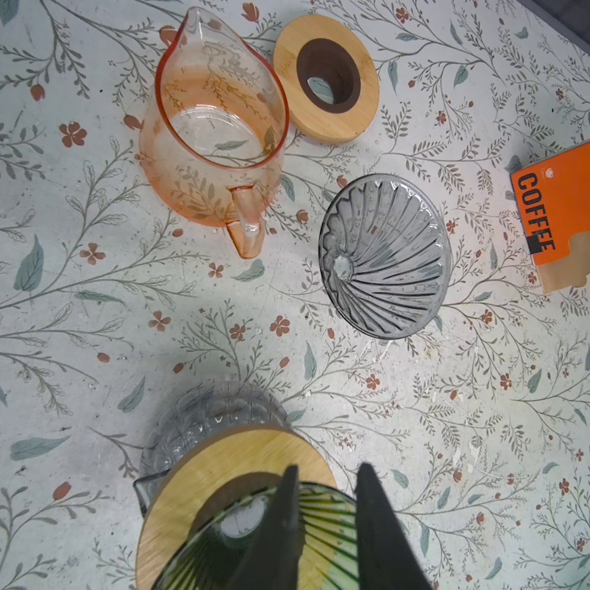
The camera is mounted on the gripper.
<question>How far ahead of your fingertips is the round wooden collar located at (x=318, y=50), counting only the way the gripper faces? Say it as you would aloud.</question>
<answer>Twenty-eight centimetres</answer>
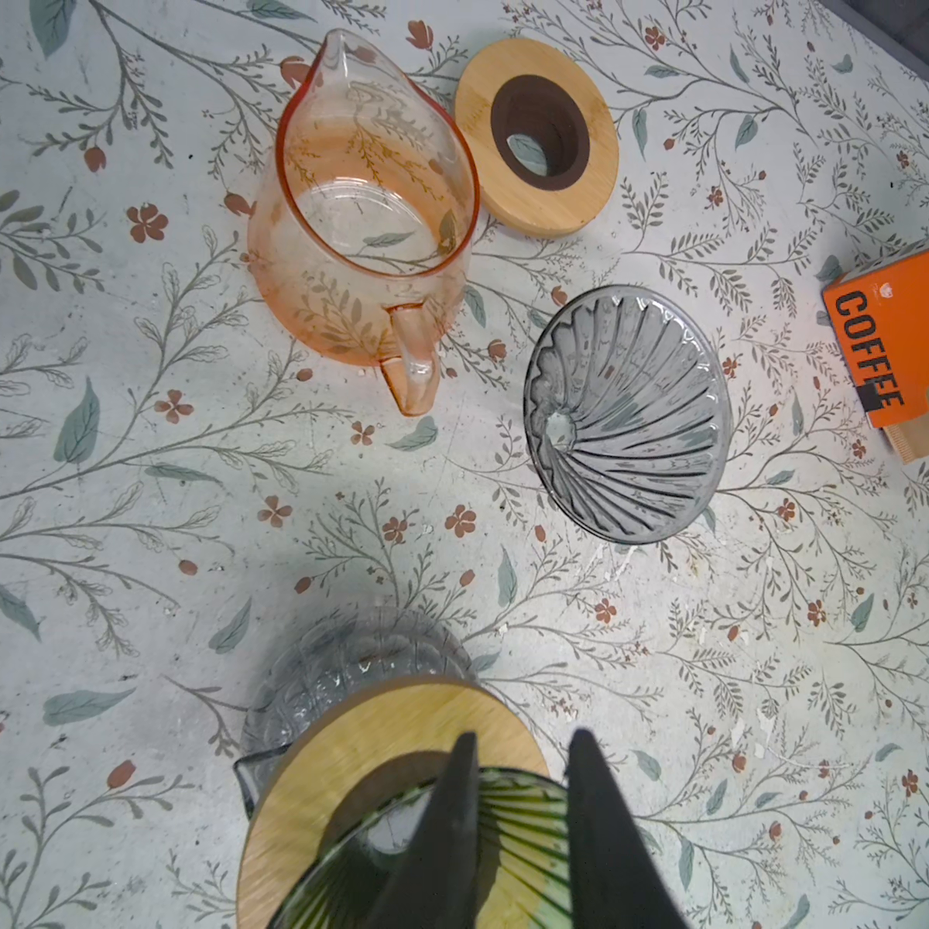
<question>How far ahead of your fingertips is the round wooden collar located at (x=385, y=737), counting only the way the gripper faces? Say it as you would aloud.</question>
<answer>Five centimetres</answer>
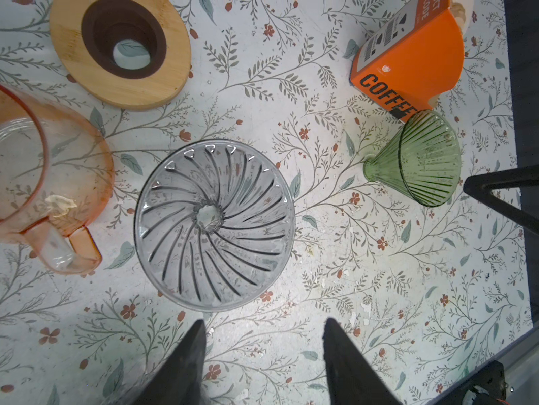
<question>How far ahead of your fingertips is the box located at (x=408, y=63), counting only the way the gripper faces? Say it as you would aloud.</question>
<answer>Twenty-two centimetres</answer>
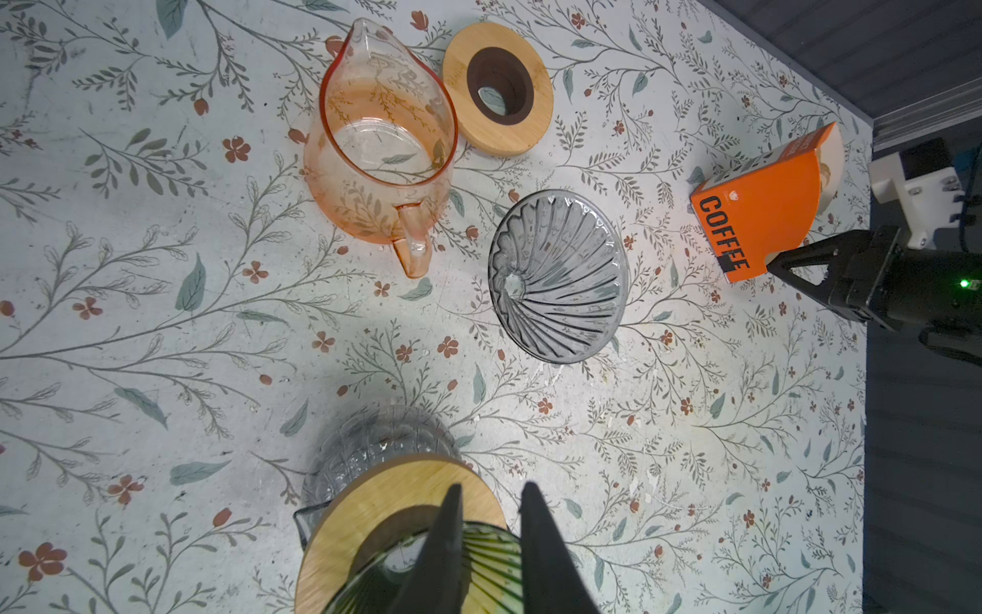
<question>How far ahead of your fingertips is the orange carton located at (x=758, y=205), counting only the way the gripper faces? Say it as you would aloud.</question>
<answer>Twenty-nine centimetres</answer>
